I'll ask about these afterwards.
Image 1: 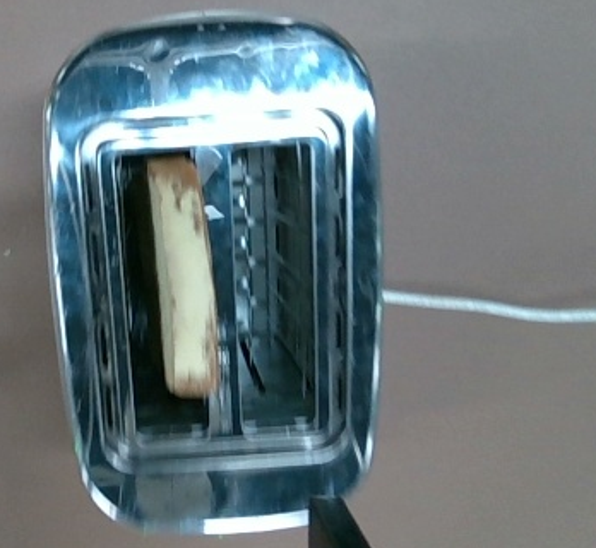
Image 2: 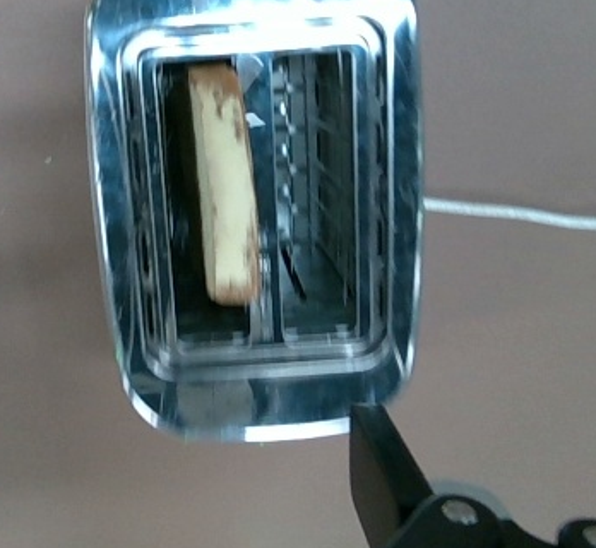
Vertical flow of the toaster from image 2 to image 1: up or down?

down

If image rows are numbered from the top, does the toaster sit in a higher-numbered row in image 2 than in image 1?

no

